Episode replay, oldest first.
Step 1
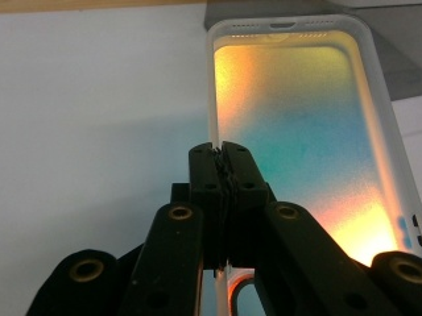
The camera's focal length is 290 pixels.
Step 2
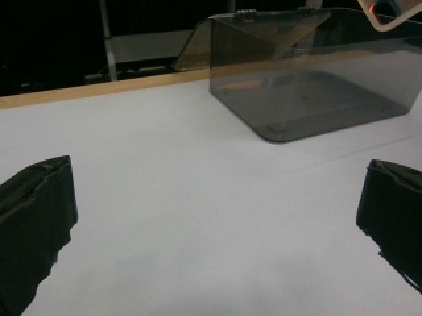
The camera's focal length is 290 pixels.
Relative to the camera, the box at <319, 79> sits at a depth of 11.0 in.
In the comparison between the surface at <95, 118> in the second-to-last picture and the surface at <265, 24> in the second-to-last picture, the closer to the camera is the surface at <265, 24> in the second-to-last picture.
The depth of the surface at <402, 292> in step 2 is 7.1 in.
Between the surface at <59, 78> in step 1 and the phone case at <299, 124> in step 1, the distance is 8.3 in.
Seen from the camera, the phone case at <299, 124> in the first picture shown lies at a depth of 4.1 in.
